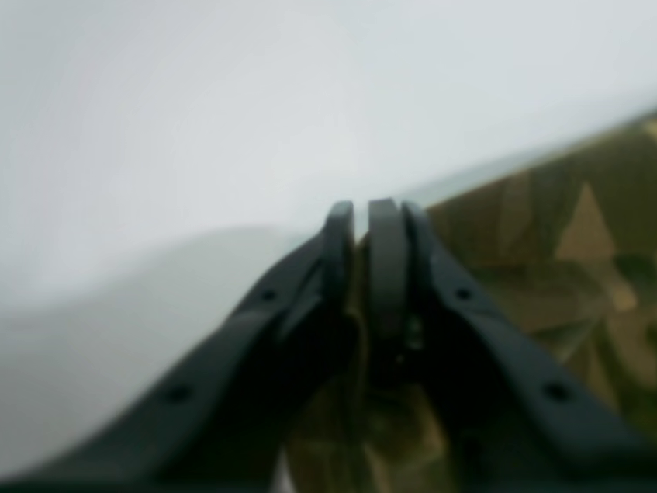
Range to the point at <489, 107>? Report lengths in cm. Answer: 13.0 cm
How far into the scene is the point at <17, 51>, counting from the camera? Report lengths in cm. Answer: 18.7 cm
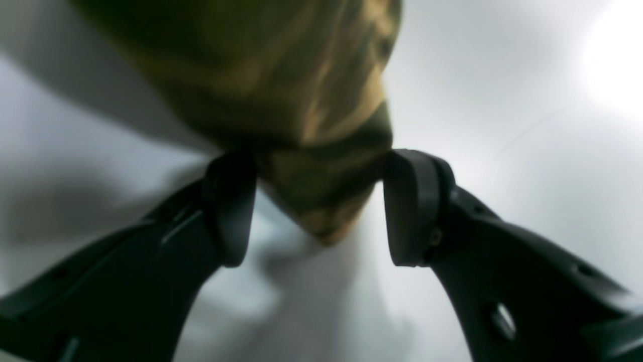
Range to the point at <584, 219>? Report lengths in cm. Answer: 15.9 cm
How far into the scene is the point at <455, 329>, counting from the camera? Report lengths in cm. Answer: 12.3 cm
